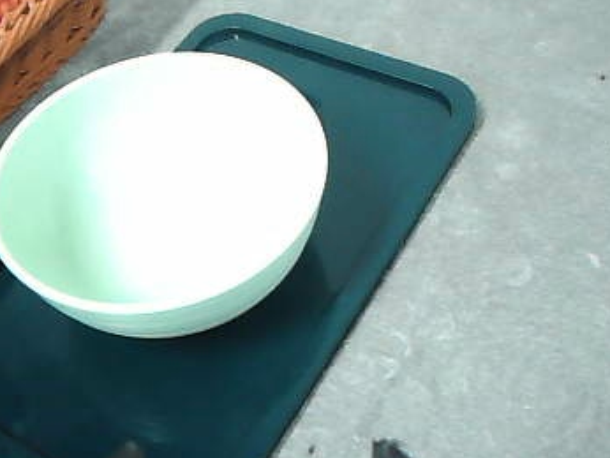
farther of pixel column 573, row 263 and pixel column 34, row 59 - pixel column 34, row 59
nearer of pixel column 378, row 441 and pixel column 187, row 187 - pixel column 378, row 441
3D distance between pixel column 34, row 59 and pixel column 78, row 29 - 0.035 meters
depth of pixel column 542, row 423 - 0.303 meters
pixel column 78, row 29 distance from viewpoint - 0.434 meters
pixel column 244, row 346 distance to camera - 0.326 meters
